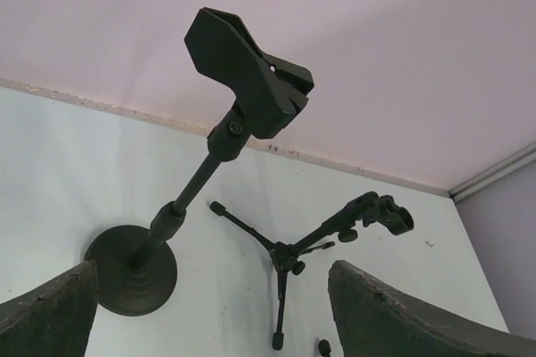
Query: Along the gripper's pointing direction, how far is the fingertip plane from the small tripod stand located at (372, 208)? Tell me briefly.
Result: 7.8 in in the pointing direction.
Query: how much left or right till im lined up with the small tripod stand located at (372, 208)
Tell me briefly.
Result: That's 6.6 in right.
